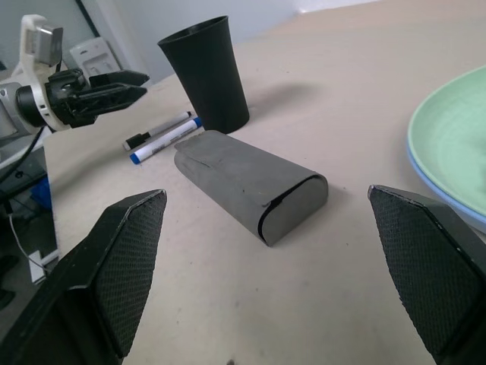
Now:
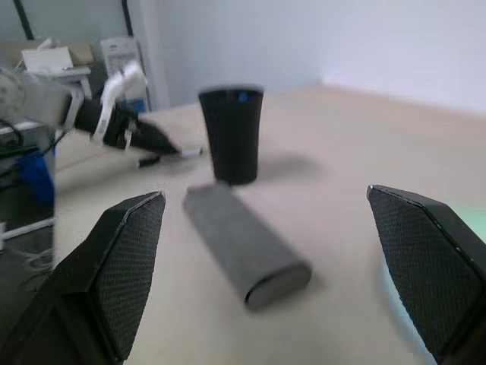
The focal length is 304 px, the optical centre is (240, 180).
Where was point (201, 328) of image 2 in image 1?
[219, 275]
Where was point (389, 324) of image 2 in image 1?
hidden
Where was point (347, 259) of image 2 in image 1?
[365, 163]
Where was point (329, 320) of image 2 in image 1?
[360, 228]
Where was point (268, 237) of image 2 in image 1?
[269, 162]
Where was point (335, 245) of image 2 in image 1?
[348, 154]
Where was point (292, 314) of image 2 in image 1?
[316, 234]
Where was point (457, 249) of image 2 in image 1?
on the gripper
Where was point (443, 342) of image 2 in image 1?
on the gripper
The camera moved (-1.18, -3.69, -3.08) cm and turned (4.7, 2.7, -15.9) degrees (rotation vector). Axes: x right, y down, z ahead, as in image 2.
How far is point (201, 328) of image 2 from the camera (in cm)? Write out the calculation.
In image 1: (219, 275)
Lens distortion: small
Corrected for the turn = (219, 275) rotated by (-4.7, -2.7, 15.9) degrees = (174, 292)
Shift in y = 292 - 328 = -36 px
Pixels from centre = 292 - 180 = 112 px
Depth = (focal length × move down - pixels from centre × move ahead) / shift = (304 × (-3.69) - 112 × (-3.08)) / (-36) = (-1121.76 - (-344.96)) / (-36) = -776.8 / (-36) = 21.6 cm
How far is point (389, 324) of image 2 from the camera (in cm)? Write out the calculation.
In image 1: hidden, so can't triangulate
Depth by eye ≈ 20.0 cm
